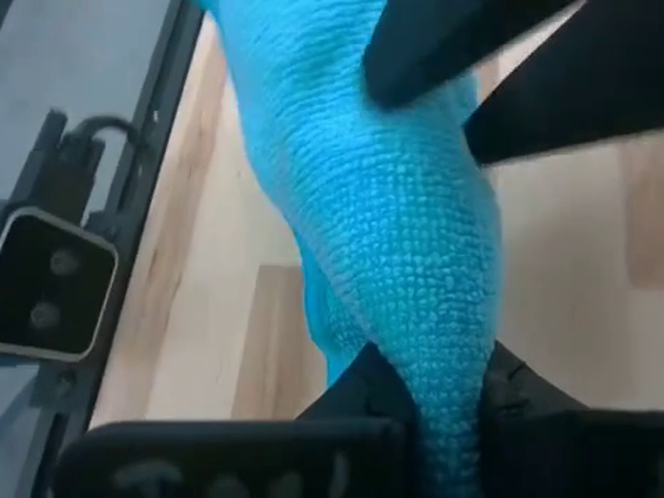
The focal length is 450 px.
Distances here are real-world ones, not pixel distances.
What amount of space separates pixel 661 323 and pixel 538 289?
3.8 centimetres

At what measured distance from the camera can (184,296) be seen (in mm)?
177

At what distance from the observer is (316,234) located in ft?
0.301

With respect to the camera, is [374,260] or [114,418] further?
[114,418]

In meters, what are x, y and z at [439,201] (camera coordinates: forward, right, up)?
(0.083, 0.020, 0.009)

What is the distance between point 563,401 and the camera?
0.060 m

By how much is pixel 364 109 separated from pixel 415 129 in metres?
0.011

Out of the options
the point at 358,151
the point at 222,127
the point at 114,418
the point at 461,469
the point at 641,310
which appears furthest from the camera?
the point at 222,127

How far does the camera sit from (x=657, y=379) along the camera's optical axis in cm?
12.8

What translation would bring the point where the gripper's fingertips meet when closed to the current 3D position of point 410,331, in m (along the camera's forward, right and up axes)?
(-0.031, -0.006, 0.005)

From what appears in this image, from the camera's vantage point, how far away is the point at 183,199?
0.635 ft

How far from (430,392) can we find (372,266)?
2.5 cm

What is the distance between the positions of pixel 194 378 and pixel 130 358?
28 millimetres

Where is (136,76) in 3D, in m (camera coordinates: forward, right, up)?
(0.225, -0.094, 0.083)

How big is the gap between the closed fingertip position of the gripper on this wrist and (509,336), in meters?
0.052

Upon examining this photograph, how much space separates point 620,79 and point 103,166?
0.191 metres

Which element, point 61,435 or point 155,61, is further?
point 155,61

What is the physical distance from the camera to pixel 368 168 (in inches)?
3.40

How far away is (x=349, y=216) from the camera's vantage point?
0.284 feet

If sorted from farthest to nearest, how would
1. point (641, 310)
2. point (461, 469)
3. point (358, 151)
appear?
point (641, 310) > point (358, 151) > point (461, 469)

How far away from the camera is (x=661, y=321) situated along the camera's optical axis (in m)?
0.133

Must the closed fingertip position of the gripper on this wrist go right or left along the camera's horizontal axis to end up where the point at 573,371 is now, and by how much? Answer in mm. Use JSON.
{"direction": "right", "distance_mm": 56}

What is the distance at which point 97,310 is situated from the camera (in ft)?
0.552

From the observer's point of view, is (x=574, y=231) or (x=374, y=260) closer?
(x=374, y=260)

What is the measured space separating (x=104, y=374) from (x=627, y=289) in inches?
7.39

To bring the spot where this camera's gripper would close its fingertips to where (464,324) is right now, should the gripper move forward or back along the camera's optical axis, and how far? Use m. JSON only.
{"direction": "back", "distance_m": 0.031}

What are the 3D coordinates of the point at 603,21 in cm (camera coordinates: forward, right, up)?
(8.4, 5.3, 4.5)
